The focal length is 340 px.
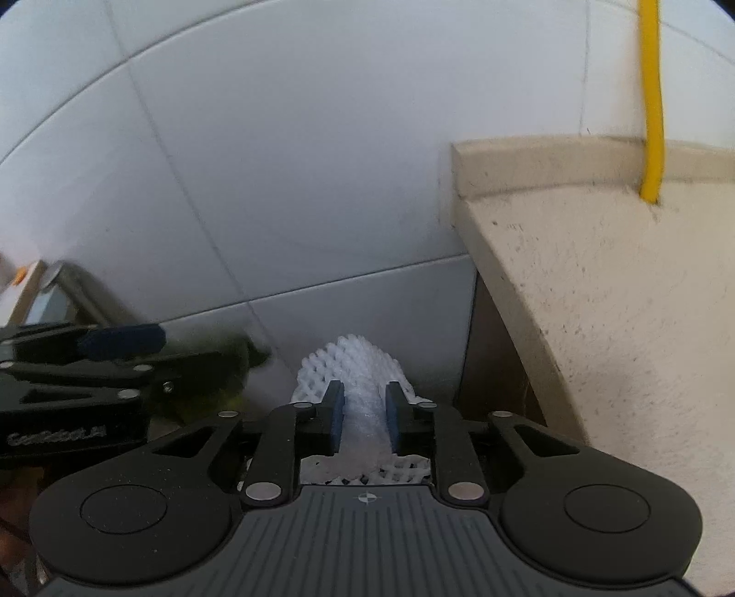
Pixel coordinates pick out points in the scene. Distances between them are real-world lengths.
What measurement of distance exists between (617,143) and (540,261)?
161 millimetres

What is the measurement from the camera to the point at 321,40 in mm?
162

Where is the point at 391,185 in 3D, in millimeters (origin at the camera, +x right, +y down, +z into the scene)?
(19, -97, 253)

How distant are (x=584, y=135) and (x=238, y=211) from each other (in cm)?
29.8

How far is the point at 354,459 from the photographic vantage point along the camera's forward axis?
0.443 ft

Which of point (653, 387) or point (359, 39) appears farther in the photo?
point (359, 39)

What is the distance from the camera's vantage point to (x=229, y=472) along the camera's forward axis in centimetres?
7.0

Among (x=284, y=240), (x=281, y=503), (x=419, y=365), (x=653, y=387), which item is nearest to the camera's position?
(x=281, y=503)

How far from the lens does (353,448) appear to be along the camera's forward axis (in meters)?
0.135

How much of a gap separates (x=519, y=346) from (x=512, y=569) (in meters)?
0.175

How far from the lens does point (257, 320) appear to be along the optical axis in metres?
0.349

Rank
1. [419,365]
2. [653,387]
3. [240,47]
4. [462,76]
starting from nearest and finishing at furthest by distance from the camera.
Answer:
[653,387]
[240,47]
[462,76]
[419,365]

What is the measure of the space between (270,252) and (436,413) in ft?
0.765

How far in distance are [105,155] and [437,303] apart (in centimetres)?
34.4

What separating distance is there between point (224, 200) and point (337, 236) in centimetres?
9.9

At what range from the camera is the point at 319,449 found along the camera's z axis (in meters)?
0.089

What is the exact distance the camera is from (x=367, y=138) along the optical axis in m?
0.221

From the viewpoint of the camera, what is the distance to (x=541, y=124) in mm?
218

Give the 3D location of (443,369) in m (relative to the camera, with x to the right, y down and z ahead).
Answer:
(0.107, 0.082, 0.468)

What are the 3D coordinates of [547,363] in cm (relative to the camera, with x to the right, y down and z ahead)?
(9.4, 2.7, 16.0)

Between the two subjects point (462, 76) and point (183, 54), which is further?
point (462, 76)

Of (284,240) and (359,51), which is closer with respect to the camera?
(359,51)

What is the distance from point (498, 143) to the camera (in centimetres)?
22.4
